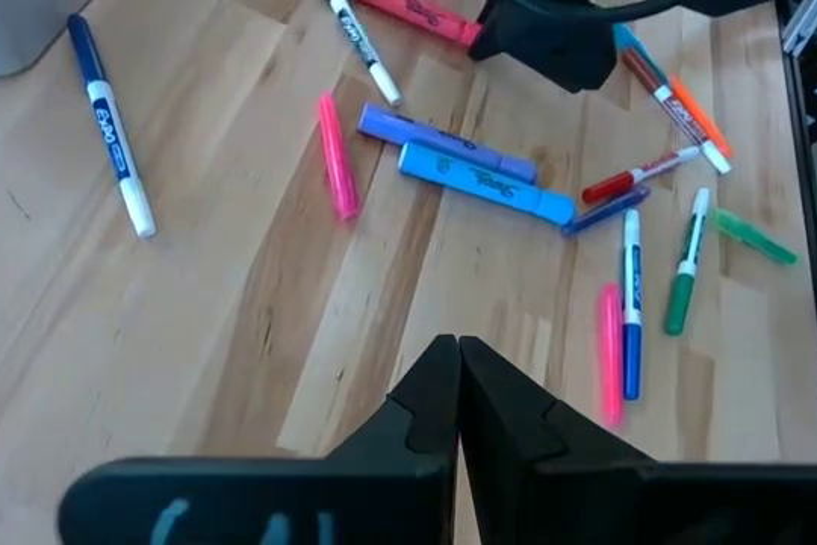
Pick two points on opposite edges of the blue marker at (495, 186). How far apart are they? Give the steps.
Actual size ≈ 12.2 cm
Opposite edges: (399, 155), (574, 213)
Size in pixels = sqrt((574 - 399)^2 + (213 - 155)^2) = 184 px
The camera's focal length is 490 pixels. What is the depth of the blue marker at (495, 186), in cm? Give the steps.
Depth = focal length * actual size / size in pixels = 490 * 12.2 / 184 = 32.5 cm
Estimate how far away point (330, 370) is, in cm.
24.9
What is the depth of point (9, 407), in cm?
20.1
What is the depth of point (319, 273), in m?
0.266
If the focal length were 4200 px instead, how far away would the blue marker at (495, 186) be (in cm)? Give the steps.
Depth = focal length * actual size / size in pixels = 4200 * 12.2 / 184 = 278.5 cm
